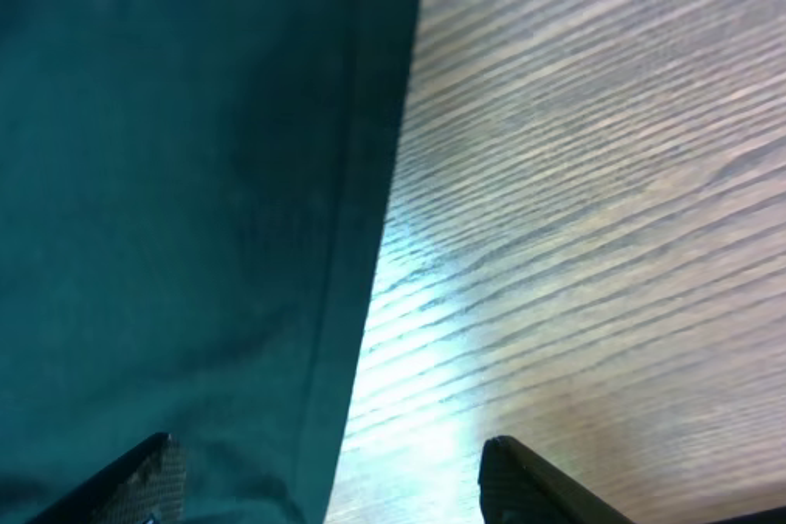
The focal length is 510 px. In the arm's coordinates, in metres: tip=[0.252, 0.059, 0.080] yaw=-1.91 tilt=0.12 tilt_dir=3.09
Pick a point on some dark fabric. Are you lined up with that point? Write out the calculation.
Dark fabric: pixel (115, 157)
Going straight down, the gripper lands at: (322, 243)
Error right in the picture ≈ -0.064 m
Error up in the picture ≈ 0.031 m
Picture right, in the arm's axes = (cos(yaw), sin(yaw)) = (cos(-1.91), sin(-1.91)) = (-0.333, -0.943)
Picture up, in the arm's axes = (-sin(yaw), cos(yaw)) = (0.943, -0.333)
Move = error right × picture right + error up × picture up = -0.064 × (-0.333, -0.943) + 0.031 × (0.943, -0.333) = (0.051, 0.050) m
Goal = tip + move = (0.252, 0.059) + (0.051, 0.050) = (0.303, 0.109) m
Length of the move = √(0.051² + 0.050²) = 0.071 m
Lined up (within 0.02 m)? 0.071 ≥ 0.02, so no
